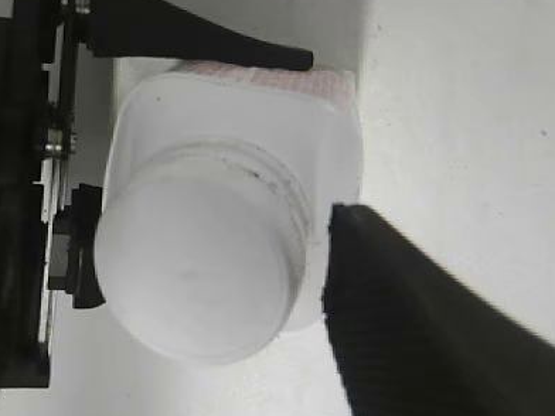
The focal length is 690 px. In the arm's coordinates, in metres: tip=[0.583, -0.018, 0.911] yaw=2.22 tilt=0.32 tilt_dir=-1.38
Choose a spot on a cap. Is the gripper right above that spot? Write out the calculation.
Cap: at (197, 258)
Where the gripper would land: (172, 259)
Error right in the image ≈ 0.004 m
Error up in the image ≈ 0.001 m
Image right, in the arm's axes = (cos(yaw), sin(yaw)) = (cos(2.22), sin(2.22)) = (-0.605, 0.797)
Image up, in the arm's axes = (-sin(yaw), cos(yaw)) = (-0.797, -0.605)
Move = error right × image right + error up × image up = 0.004 × (-0.605, 0.797) + 0.001 × (-0.797, -0.605) = (-0.003, 0.003) m
Goal = tip + move = (0.583, -0.018) + (-0.003, 0.003) = (0.580, -0.015) m
Length of the move = √((-0.003)² + 0.003²) = 0.004 m
Lined up (within 0.02 m)? 0.004 < 0.02, so yes
